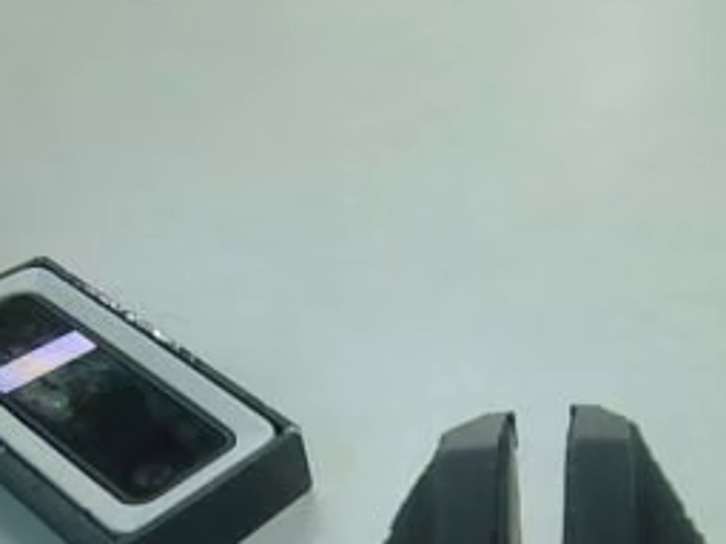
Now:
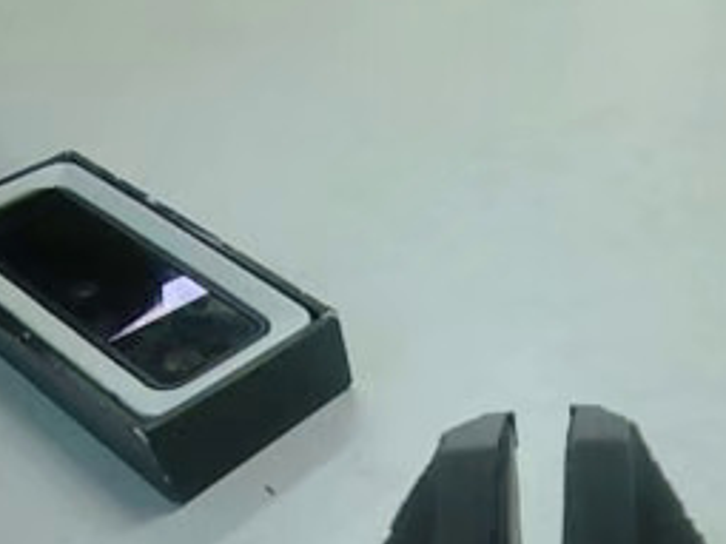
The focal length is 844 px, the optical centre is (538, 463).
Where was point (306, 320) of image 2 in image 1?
[270, 434]
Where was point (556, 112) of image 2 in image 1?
[507, 210]
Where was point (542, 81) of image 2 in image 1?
[494, 178]
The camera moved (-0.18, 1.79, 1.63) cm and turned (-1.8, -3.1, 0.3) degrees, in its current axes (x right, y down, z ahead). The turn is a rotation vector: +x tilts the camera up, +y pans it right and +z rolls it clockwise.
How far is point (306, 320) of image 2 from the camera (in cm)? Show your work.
Match in image 1: (270, 434)
Lens distortion: small
With the camera's turn undone = (270, 434) rotated by (1.8, 3.1, -0.3) degrees = (319, 409)
Parallax in y = 409 - 320 = 89 px
Pixels from centre = 409 - 463 = -54 px
Depth = (focal length * move down - pixels from centre * move ahead) / parallax = (844 * 1.79 - (-54) * 1.63) / 89 = (1510.76 - (-88.02)) / 89 = 1598.78 / 89 = 18.0 cm
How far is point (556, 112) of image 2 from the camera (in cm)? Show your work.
Match in image 1: (507, 210)
Lens distortion: small
With the camera's turn undone = (507, 210) rotated by (1.8, 3.1, -0.3) degrees = (551, 181)
Parallax in y = 181 - 112 = 69 px
Pixels from centre = 181 - 463 = -282 px
Depth = (focal length * move down - pixels from centre * move ahead) / parallax = (844 * 1.79 - (-282) * 1.63) / 69 = (1510.76 - (-459.66)) / 69 = 1970.42 / 69 = 28.6 cm
